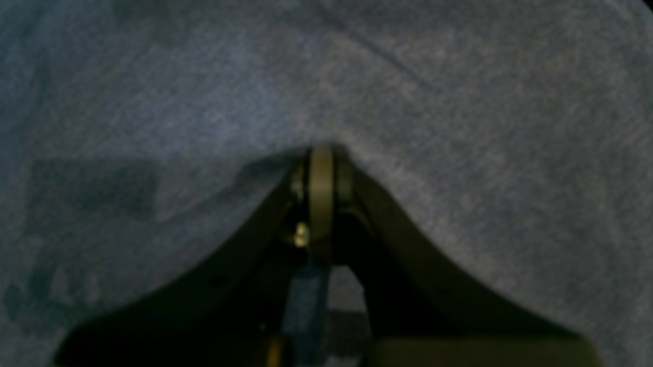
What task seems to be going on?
Possibly handling a grey-blue cloth
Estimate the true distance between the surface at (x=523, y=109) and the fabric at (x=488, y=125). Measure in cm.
Approximately 1.5 centimetres
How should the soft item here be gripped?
Pinch a fold or edge gently
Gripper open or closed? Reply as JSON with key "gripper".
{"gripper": "closed"}
